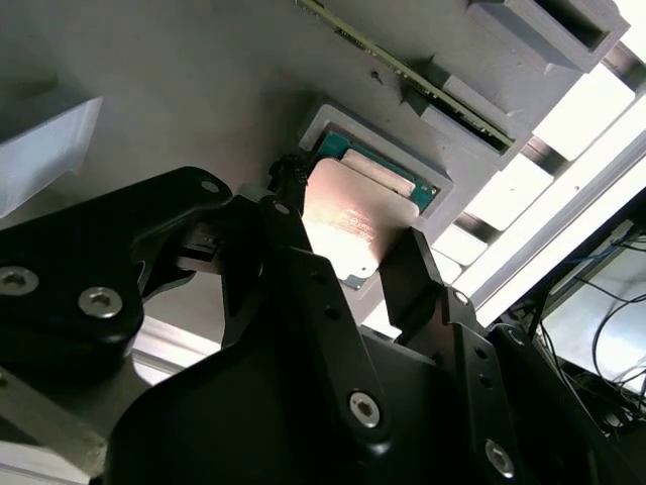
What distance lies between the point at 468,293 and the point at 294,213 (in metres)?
0.124

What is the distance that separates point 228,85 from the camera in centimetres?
14.0

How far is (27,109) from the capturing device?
4.65 inches

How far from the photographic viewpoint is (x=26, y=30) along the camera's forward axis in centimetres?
13.0

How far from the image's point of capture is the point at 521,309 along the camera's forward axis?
4.183ft

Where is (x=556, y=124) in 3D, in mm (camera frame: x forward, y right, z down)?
(155, 92, -45)

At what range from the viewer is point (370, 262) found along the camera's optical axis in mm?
161

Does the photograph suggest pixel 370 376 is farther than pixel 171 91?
No

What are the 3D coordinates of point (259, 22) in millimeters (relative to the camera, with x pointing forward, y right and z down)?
(129, -20, -70)

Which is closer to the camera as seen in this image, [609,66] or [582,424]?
[582,424]

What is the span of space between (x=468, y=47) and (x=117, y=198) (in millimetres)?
119

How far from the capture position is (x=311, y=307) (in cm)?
8.0

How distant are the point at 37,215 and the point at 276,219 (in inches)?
4.80

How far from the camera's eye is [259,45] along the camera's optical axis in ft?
0.436

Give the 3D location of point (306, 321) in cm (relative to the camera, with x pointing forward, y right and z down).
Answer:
(7.6, -0.3, 1.6)

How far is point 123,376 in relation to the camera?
0.218 feet

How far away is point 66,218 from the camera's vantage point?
3.08 inches

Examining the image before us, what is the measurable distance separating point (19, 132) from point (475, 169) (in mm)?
151

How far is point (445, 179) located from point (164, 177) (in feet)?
0.318

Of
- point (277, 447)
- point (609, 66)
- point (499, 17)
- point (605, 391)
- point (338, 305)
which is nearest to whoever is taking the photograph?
point (277, 447)

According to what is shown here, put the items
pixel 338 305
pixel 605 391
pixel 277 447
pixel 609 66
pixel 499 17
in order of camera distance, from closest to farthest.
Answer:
pixel 277 447 → pixel 338 305 → pixel 499 17 → pixel 609 66 → pixel 605 391

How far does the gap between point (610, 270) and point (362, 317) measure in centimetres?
116.1

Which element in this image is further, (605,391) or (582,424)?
(605,391)
